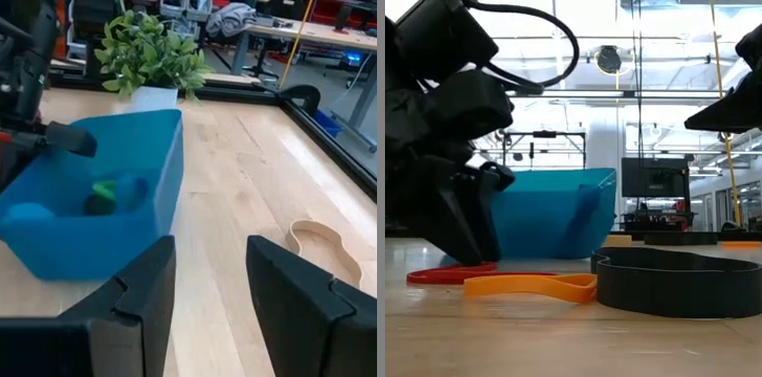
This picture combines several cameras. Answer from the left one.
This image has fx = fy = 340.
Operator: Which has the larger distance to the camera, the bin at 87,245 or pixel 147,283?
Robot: bin at 87,245
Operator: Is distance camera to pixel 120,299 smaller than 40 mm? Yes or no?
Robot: No
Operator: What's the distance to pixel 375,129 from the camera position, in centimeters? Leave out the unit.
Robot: 316.6
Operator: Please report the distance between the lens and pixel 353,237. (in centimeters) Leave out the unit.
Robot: 38.8
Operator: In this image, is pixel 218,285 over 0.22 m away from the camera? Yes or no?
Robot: Yes
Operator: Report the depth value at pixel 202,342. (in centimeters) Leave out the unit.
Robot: 25.0
